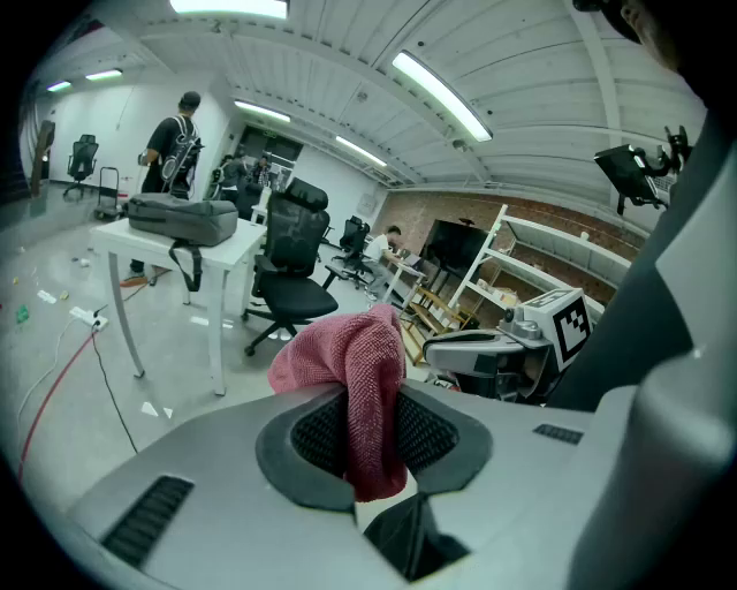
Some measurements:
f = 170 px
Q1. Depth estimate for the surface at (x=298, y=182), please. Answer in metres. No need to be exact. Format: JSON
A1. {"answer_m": 1.1}

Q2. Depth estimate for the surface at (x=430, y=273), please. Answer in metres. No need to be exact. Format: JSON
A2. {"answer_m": 3.2}

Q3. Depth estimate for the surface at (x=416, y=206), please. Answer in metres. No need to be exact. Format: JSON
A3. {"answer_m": 4.1}

